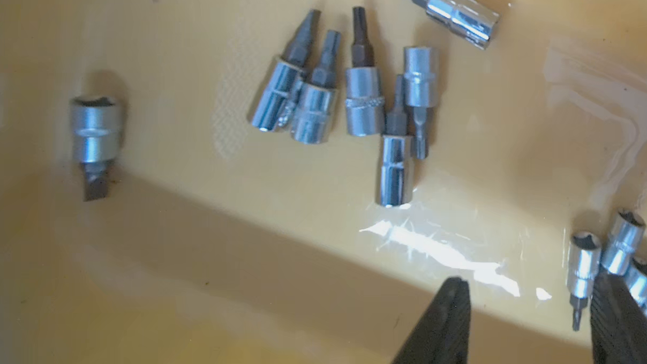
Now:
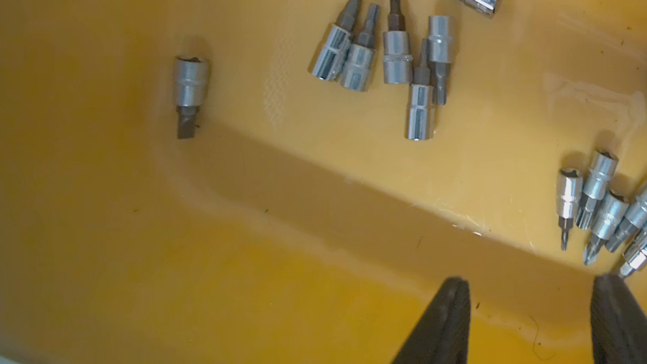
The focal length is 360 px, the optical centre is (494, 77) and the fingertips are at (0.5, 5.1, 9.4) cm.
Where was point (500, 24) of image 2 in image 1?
[496, 55]
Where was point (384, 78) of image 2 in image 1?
[347, 128]
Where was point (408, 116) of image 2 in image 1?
[380, 176]
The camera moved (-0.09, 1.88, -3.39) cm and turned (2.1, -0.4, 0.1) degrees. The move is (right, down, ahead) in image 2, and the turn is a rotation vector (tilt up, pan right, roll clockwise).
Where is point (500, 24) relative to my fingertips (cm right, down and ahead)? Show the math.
Same point in image 1: (496, 55)
Lens distortion: small
With the camera's turn undone = (496, 55) rotated by (-2.1, 0.4, -0.1) degrees = (498, 68)
Parallax in y = 68 - 24 = 44 px
Pixels from centre = 68 - 77 = -9 px
Depth = (focal length · move down - pixels from centre · move ahead) / parallax = (360 · 1.88 - (-9) · (-3.39)) / 44 = (676.8 - 30.51) / 44 = 646.29 / 44 = 14.7 cm
Right of the camera ≈ 0.3 cm
Down from the camera ≈ -2.0 cm
From the fingertips = (right, down, depth) - fingertips = (0.3, -2.0, 14.7) - (0.5, 5.1, 9.4) = (-0.2, -7.1, 5.3) cm
If I closed now, would that point be between the fingertips? no
